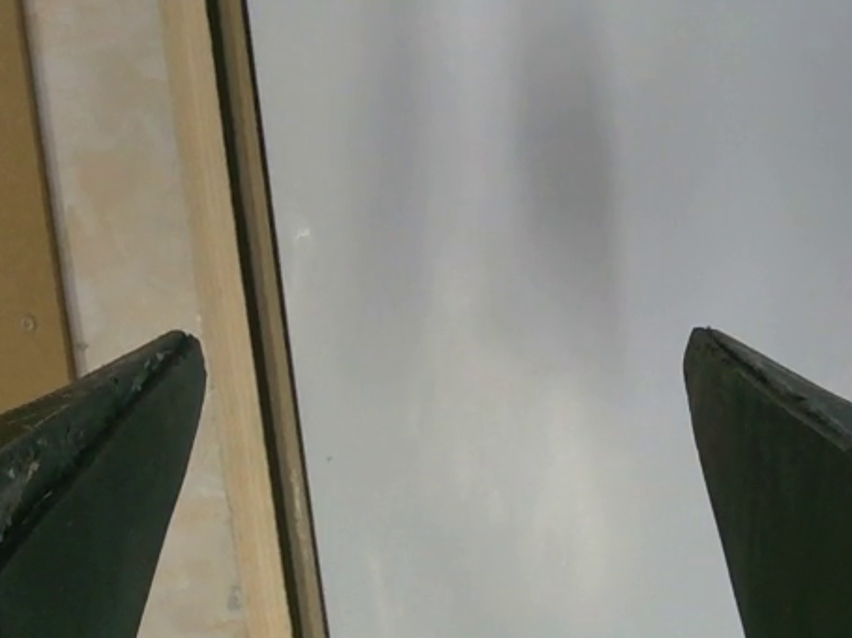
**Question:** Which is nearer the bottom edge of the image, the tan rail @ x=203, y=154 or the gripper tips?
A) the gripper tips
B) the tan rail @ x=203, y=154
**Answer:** A

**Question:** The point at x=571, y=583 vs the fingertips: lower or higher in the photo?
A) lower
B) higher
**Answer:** A

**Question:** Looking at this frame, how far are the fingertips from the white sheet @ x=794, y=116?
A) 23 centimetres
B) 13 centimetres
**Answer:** B

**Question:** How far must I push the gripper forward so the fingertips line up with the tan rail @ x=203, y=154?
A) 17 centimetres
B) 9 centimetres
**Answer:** B

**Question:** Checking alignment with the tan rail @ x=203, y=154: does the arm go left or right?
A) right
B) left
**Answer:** B

